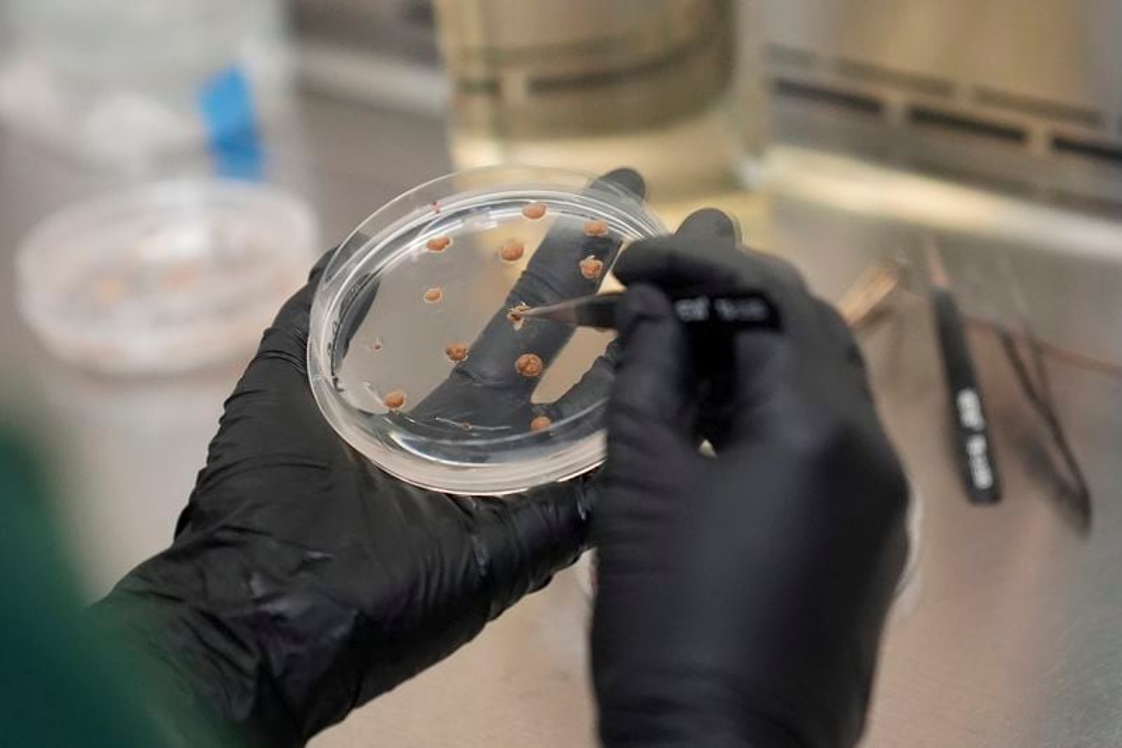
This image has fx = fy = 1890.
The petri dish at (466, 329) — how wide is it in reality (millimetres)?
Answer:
91 millimetres.
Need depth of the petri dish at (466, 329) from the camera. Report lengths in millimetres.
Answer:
497 millimetres.
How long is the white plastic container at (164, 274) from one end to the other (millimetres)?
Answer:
102 millimetres.
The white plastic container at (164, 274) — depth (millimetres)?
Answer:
643 millimetres.
